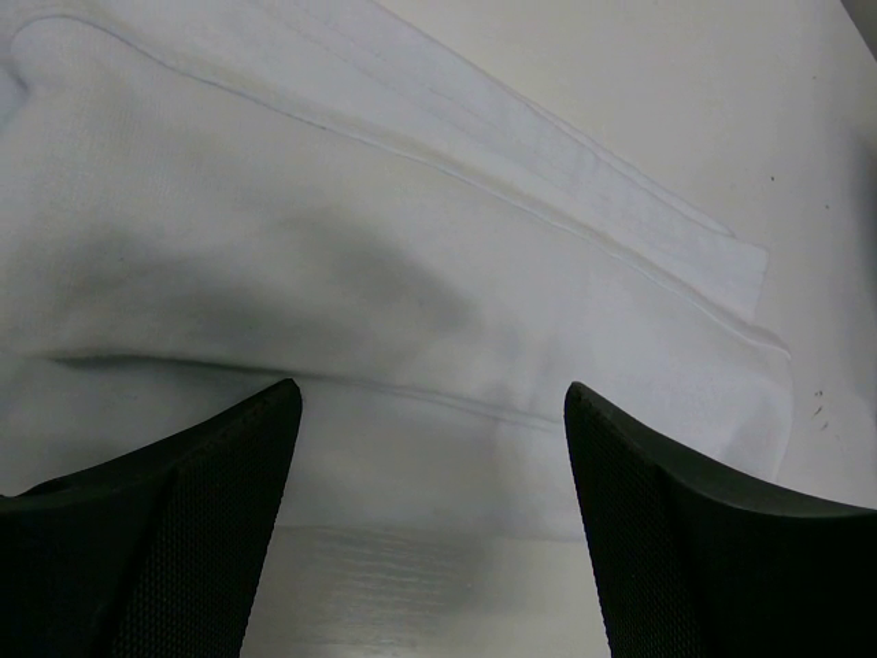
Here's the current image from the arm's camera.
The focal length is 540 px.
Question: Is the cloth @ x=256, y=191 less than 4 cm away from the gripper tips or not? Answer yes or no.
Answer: No

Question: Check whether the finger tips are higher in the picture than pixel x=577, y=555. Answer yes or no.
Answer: Yes

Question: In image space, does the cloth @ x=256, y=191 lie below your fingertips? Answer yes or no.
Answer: No

